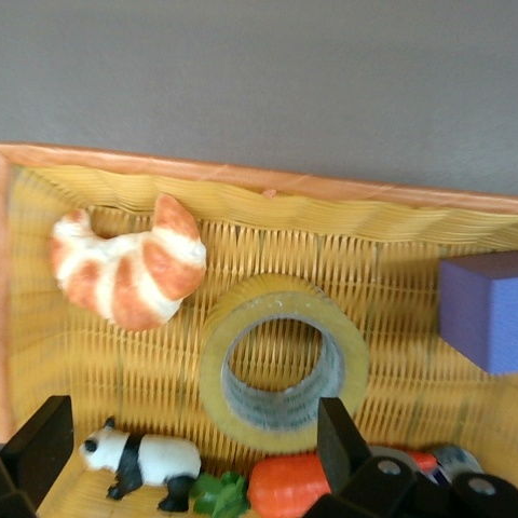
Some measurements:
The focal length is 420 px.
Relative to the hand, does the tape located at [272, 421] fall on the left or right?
right
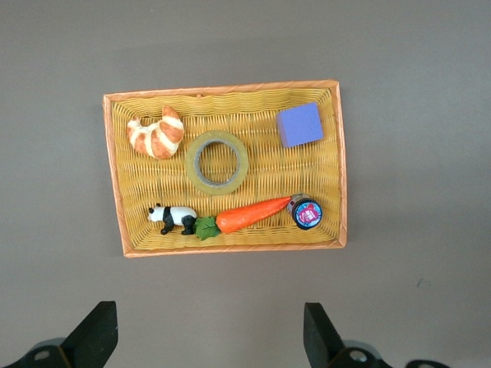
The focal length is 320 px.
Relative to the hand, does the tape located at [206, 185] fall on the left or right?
left
